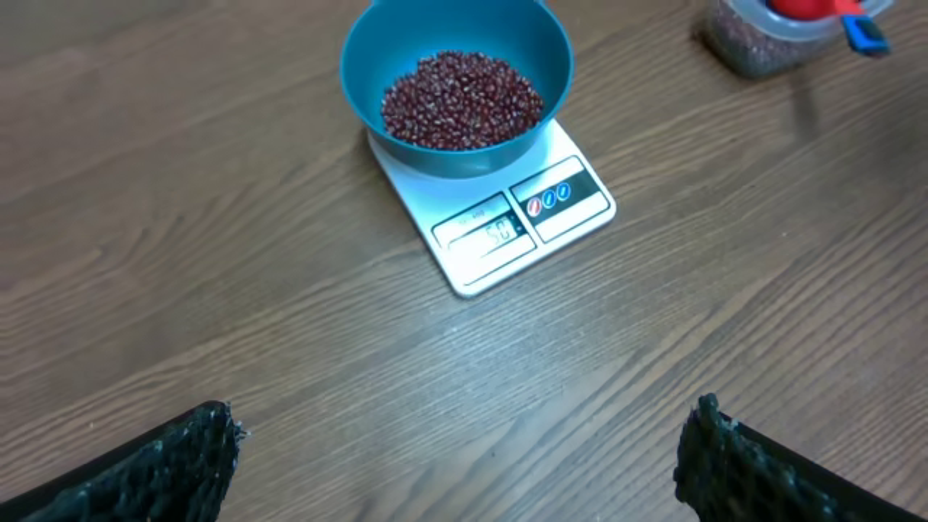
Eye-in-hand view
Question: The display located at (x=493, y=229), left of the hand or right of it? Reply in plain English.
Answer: I'm going with right.

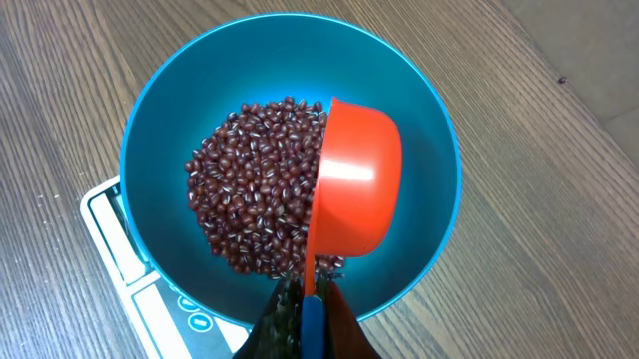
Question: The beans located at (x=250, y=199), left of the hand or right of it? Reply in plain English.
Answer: I'm going with left.

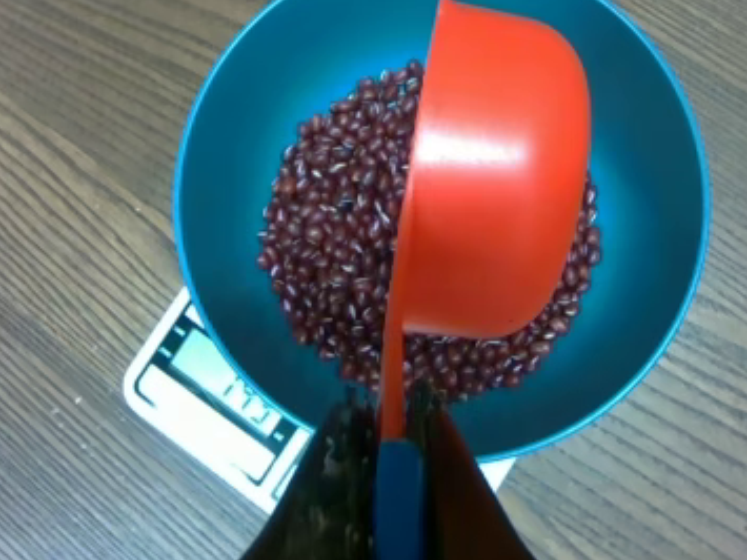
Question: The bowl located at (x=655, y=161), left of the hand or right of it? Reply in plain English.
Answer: I'm going with right.

